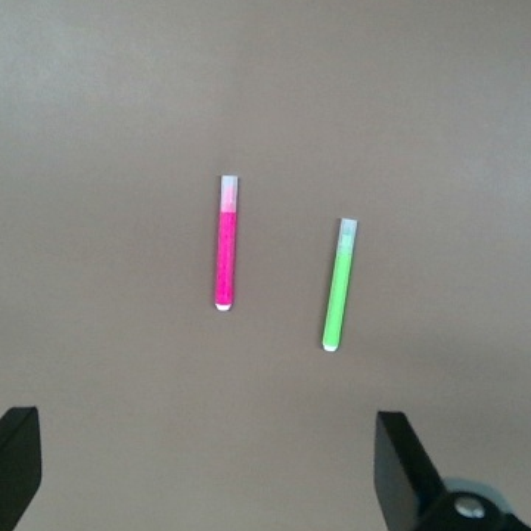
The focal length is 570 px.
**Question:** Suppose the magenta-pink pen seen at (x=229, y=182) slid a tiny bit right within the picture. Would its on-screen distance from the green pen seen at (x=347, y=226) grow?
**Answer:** No

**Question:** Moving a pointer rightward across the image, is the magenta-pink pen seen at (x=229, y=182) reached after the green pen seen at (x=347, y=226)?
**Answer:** No

